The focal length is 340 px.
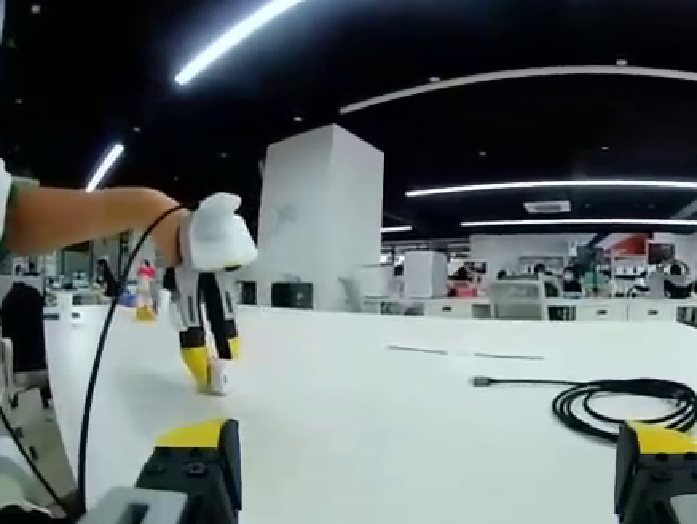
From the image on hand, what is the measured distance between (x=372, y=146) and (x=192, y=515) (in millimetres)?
4438

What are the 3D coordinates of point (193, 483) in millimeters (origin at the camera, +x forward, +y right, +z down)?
(70, -46, 57)

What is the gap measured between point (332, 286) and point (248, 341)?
2765 millimetres

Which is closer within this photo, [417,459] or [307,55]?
[417,459]

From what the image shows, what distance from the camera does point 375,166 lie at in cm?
420.1

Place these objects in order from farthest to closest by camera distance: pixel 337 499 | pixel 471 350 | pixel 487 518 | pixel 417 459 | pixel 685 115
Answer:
pixel 685 115 → pixel 471 350 → pixel 417 459 → pixel 337 499 → pixel 487 518

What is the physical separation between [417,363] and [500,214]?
5622 mm

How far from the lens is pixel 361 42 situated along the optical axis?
2396 mm

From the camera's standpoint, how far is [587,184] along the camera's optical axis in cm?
412.1

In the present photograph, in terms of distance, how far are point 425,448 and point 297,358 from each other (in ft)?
1.178

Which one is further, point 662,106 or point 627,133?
point 627,133

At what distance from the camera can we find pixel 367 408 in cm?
32.0

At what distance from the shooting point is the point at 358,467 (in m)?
0.202

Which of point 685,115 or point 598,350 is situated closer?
point 598,350

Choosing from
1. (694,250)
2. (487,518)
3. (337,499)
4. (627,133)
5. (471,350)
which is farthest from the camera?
(694,250)

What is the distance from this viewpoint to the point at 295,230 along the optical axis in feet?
12.158

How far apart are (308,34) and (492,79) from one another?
5.364 feet

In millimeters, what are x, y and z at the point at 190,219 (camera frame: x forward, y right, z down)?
(329, -171, -45)

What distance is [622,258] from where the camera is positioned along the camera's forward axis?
441.0 cm

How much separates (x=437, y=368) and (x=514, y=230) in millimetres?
5697

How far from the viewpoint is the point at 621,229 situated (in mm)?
4429

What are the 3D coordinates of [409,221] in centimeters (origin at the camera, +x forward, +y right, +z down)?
(619.7, 112.2, -76.7)

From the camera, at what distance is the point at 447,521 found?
0.434 ft
